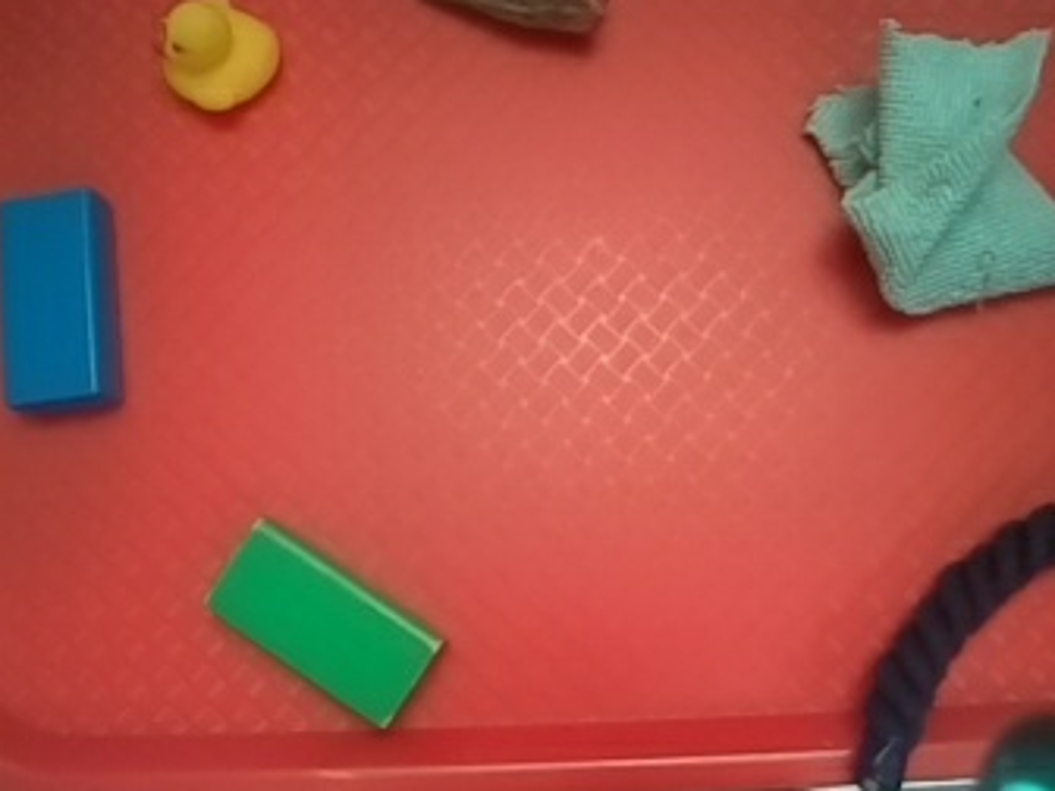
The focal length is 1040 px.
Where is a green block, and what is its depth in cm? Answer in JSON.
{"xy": [328, 619], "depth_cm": 28.9}
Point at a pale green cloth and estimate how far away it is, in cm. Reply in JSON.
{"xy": [946, 174], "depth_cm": 28.8}
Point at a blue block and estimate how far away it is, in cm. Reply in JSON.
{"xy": [61, 302], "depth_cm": 29.3}
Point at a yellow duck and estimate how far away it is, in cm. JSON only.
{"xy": [218, 51], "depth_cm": 29.6}
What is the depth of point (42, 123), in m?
0.309
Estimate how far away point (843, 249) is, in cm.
30.9
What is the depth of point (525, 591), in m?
0.299
